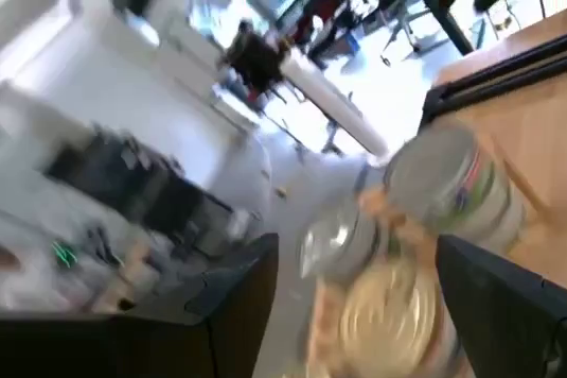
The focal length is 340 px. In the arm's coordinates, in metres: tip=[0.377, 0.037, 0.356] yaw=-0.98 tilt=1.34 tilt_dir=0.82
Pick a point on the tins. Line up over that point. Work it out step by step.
Tins: at (446, 196)
Where the gripper would land: below the image
Gap right in the image ≈ -0.002 m
Gap up in the image ≈ 0.145 m
Image right, in the arm's axes = (cos(yaw), sin(yaw)) = (cos(-0.98), sin(-0.98)) = (0.557, -0.830)
Image up, in the arm's axes = (-sin(yaw), cos(yaw)) = (0.830, 0.557)
Move = gap right × image right + gap up × image up = -0.002 × (0.557, -0.830) + 0.145 × (0.830, 0.557) = (0.119, 0.082) m
New position = tip + move = (0.377, 0.037) + (0.119, 0.082) = (0.496, 0.119) m
Length of the move = √(0.119² + 0.082²) = 0.145 m
Lined up to begin with (within 0.02 m)? 0.145 ≥ 0.02, so no
